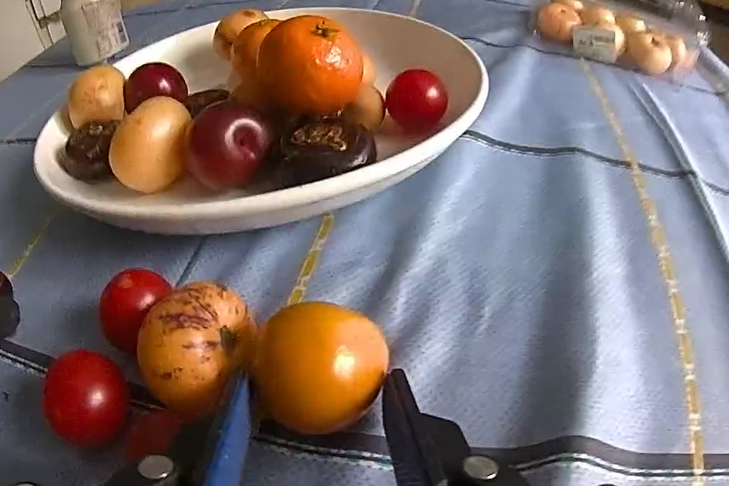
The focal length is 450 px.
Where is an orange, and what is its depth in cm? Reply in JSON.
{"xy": [320, 357], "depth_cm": 11.1}
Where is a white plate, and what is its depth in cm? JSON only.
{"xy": [397, 41], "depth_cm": 27.3}
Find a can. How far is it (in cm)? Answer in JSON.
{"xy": [89, 12], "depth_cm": 36.0}
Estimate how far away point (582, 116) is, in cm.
23.2
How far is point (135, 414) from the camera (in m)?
0.138
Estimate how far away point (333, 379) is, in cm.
11.0
